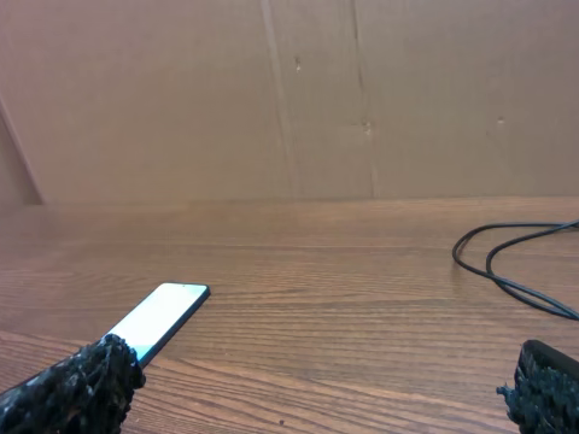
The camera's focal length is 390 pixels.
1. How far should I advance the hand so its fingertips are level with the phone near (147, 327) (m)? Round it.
0.26
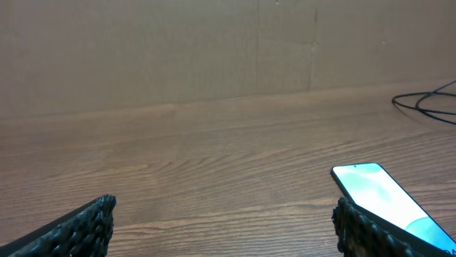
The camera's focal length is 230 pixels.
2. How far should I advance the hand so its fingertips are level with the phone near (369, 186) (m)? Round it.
0.18
